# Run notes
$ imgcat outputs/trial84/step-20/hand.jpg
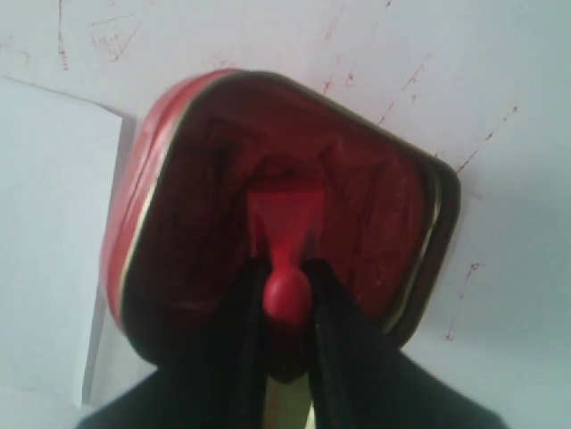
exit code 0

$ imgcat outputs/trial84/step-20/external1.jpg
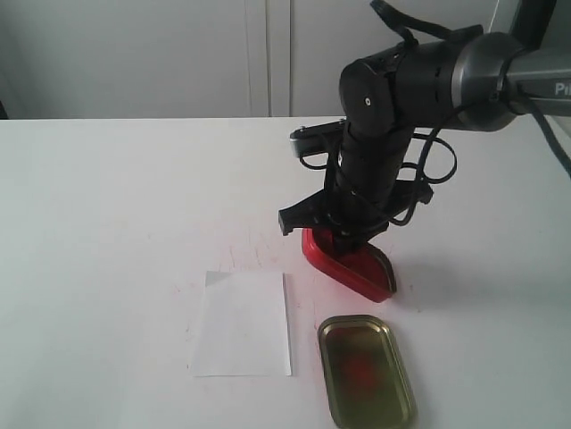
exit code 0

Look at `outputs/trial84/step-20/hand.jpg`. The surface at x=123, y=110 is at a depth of 19 centimetres.
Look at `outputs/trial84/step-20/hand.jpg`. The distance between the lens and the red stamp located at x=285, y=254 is 11 centimetres.
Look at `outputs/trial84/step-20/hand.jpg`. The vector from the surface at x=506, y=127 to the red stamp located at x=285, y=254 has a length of 14 centimetres.
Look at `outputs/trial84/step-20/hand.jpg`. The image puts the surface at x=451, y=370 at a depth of 21 centimetres.
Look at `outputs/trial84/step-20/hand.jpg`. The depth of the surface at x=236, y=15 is 18 centimetres.
